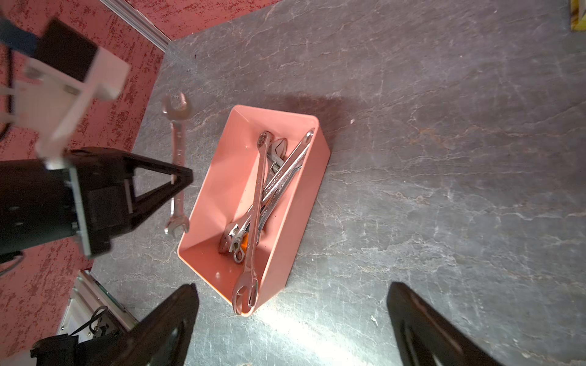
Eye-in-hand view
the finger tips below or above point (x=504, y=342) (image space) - above
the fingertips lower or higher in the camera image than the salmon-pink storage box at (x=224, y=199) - lower
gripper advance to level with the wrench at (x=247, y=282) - 10 centimeters
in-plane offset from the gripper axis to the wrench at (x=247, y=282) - 5 centimeters to the left / 12 centimeters down
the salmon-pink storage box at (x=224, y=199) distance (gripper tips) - 28 centimeters
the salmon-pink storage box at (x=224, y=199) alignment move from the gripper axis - 11 centimeters to the left / 10 centimeters down
